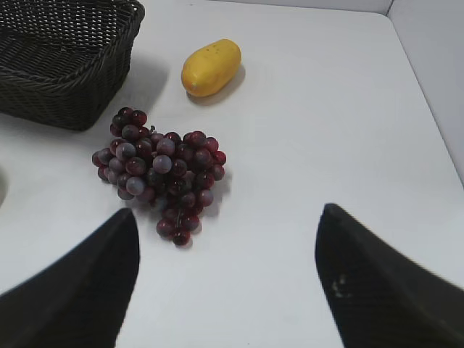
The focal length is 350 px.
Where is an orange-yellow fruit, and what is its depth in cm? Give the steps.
Pixel: (210, 67)
Endpoints: (202, 48), (222, 88)
Span in the image = √((222 − 202)² + (88 − 48)²) = 45 px
Actual span ≈ 6.2 cm
Distance from the camera = focal length × actual span / span in the image = 350 × 6.2 / 45 = 48.2 cm
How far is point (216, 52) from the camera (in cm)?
49.0
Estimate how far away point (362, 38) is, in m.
0.611
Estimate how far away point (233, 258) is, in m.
0.358
